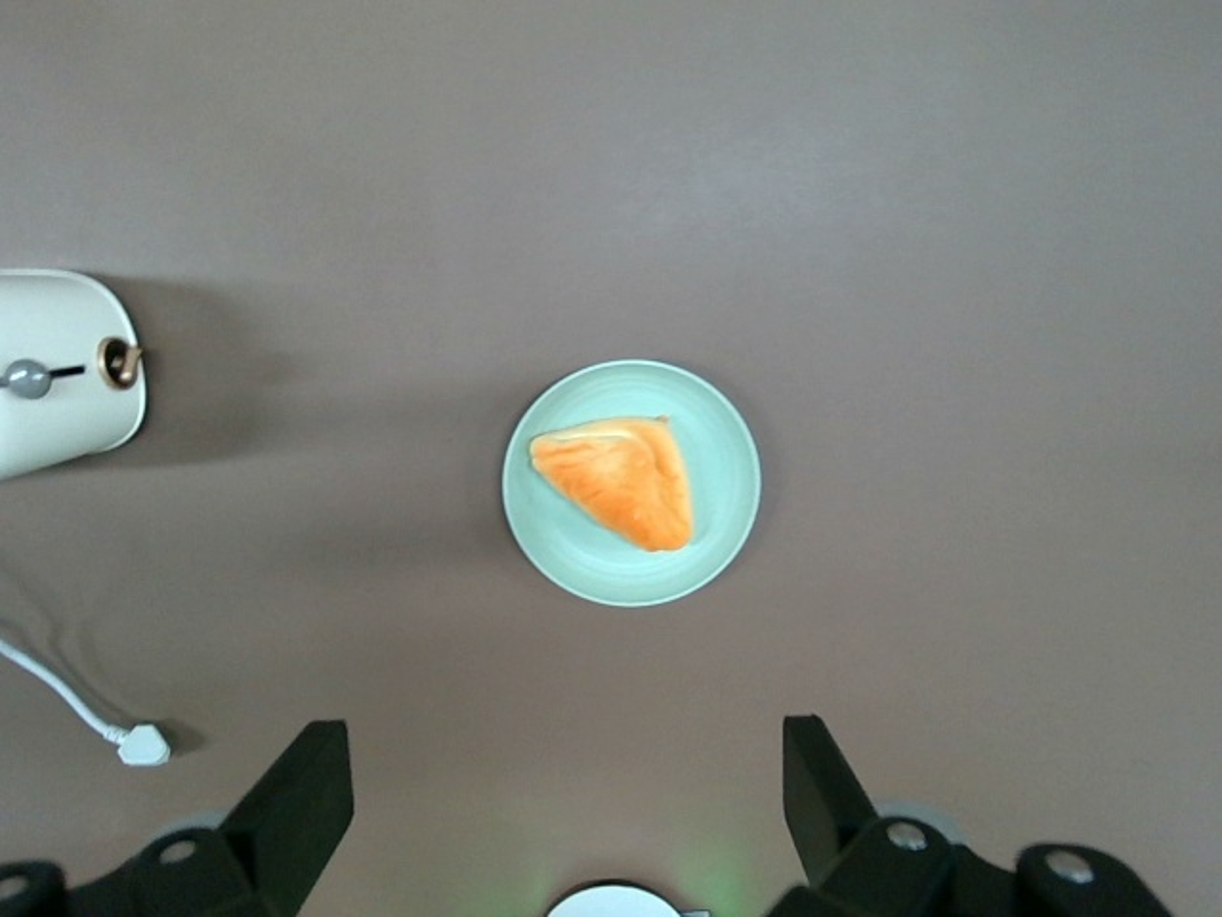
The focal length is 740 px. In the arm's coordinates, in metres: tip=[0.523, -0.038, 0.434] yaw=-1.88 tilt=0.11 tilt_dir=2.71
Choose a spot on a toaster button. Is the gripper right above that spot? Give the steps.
Toaster button: pixel (27, 379)
Going straight down, the gripper lands at: (615, 400)
Offset right in the image ≈ -0.342 m
Offset up in the image ≈ 0.043 m
Image right, in the arm's axes = (cos(yaw), sin(yaw)) = (cos(-1.88), sin(-1.88)) = (-0.304, -0.953)
Image up, in the arm's axes = (-sin(yaw), cos(yaw)) = (0.953, -0.304)
Move = offset right × image right + offset up × image up = -0.342 × (-0.304, -0.953) + 0.043 × (0.953, -0.304) = (0.145, 0.313) m
Goal = tip + move = (0.523, -0.038) + (0.145, 0.313) = (0.668, 0.275) m
Length of the move = √(0.145² + 0.313²) = 0.345 m
Lined up (within 0.02 m)? 0.345 ≥ 0.02, so no
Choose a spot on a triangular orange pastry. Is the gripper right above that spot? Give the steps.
Triangular orange pastry: pixel (615, 482)
Going straight down, the gripper lands at: (615, 400)
Offset right in the image ≈ -0.001 m
Offset up in the image ≈ -0.056 m
Image right, in the arm's axes = (cos(yaw), sin(yaw)) = (cos(-1.88), sin(-1.88)) = (-0.304, -0.953)
Image up, in the arm's axes = (-sin(yaw), cos(yaw)) = (0.953, -0.304)
Move = offset right × image right + offset up × image up = -0.001 × (-0.304, -0.953) + (-0.056) × (0.953, -0.304) = (-0.053, 0.018) m
Goal = tip + move = (0.523, -0.038) + (-0.053, 0.018) = (0.470, -0.020) m
Length of the move = √((-0.053)² + 0.018²) = 0.056 m
Lined up (within 0.02 m)? 0.056 ≥ 0.02, so no
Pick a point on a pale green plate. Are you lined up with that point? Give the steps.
Pale green plate: pixel (726, 501)
Going straight down, the gripper lands at: (615, 400)
Offset right in the image ≈ 0.087 m
Offset up in the image ≈ -0.084 m
Image right, in the arm's axes = (cos(yaw), sin(yaw)) = (cos(-1.88), sin(-1.88)) = (-0.304, -0.953)
Image up, in the arm's axes = (-sin(yaw), cos(yaw)) = (0.953, -0.304)
Move = offset right × image right + offset up × image up = 0.087 × (-0.304, -0.953) + (-0.084) × (0.953, -0.304) = (-0.106, -0.057) m
Goal = tip + move = (0.523, -0.038) + (-0.106, -0.057) = (0.417, -0.095) m
Length of the move = √((-0.106)² + (-0.057)²) = 0.120 m
Lined up (within 0.02 m)? 0.120 ≥ 0.02, so no
